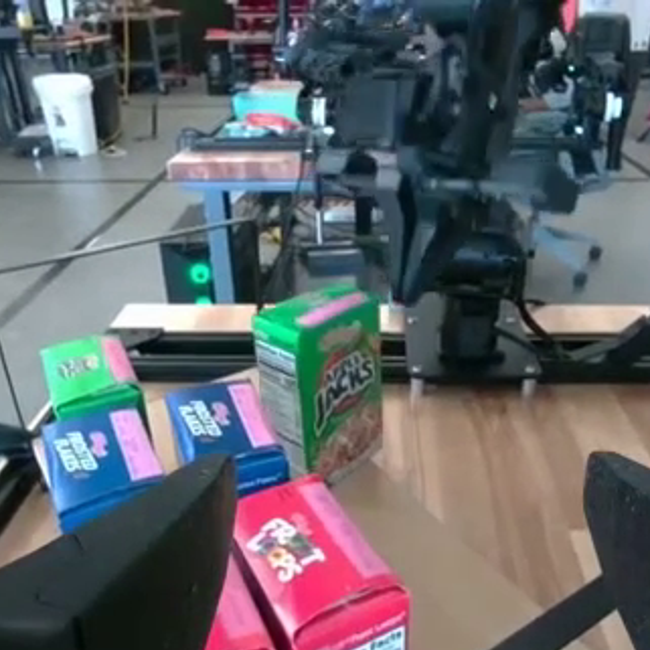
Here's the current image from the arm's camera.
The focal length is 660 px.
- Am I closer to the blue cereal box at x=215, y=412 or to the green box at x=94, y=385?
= blue cereal box
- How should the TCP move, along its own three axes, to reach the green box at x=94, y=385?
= left 140 mm / down 60 mm / forward 198 mm
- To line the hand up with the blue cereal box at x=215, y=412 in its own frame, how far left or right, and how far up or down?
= left 76 mm / down 63 mm
